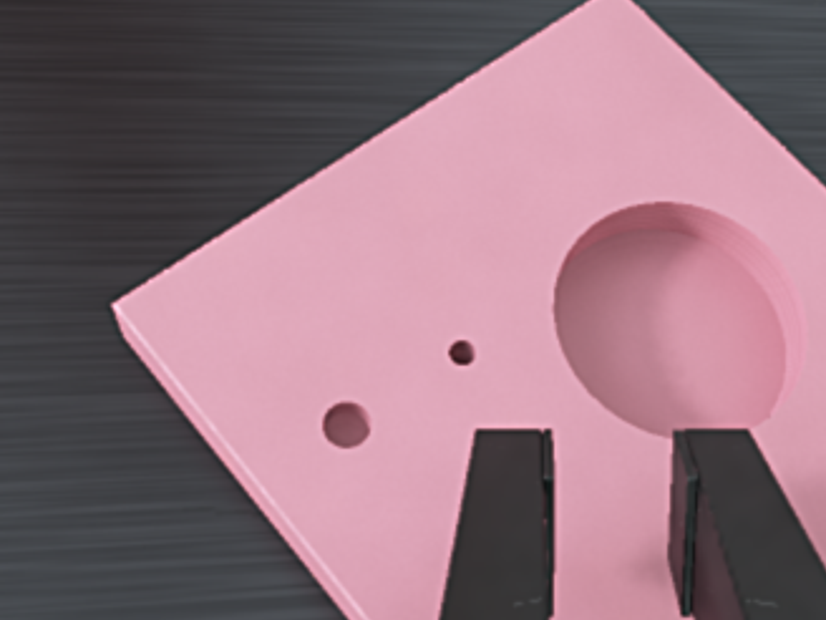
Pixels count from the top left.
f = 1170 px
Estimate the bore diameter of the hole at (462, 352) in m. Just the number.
0.005
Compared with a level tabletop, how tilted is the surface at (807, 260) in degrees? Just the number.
0
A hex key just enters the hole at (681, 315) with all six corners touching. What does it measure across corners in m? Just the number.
0.046
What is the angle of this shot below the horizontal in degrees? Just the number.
65
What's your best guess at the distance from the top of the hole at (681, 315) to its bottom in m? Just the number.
0.011
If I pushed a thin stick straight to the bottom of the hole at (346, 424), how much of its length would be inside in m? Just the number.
0.005
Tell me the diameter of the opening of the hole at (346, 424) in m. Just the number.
0.008
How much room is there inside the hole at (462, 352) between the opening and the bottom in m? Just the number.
0.008
